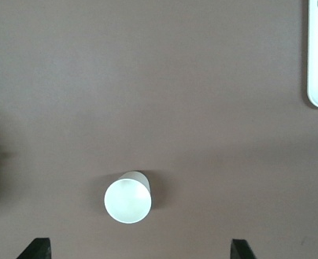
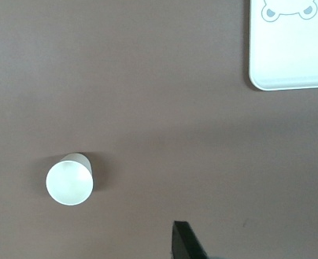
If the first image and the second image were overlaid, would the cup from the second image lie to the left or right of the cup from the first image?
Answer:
Left
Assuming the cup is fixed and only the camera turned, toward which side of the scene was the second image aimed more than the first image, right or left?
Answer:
Right
